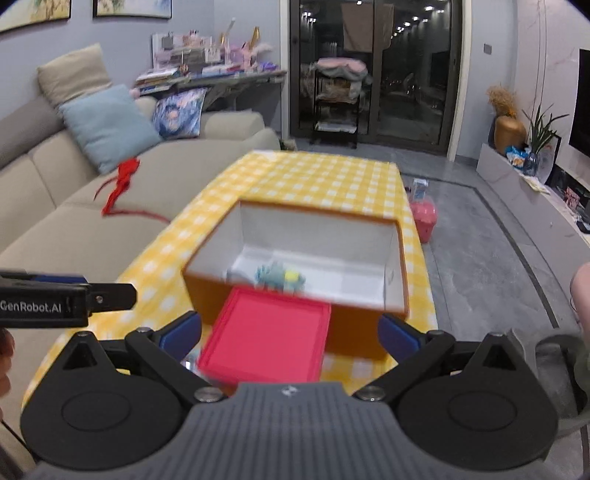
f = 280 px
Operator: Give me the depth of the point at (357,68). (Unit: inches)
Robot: 75.8 in
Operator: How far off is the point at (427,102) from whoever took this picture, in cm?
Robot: 222.2 cm
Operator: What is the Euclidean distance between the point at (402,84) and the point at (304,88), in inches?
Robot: 38.7 in
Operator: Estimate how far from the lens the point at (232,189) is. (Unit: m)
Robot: 0.789 m
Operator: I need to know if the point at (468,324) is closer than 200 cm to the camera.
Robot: yep
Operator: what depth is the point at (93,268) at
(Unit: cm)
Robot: 51.0 cm
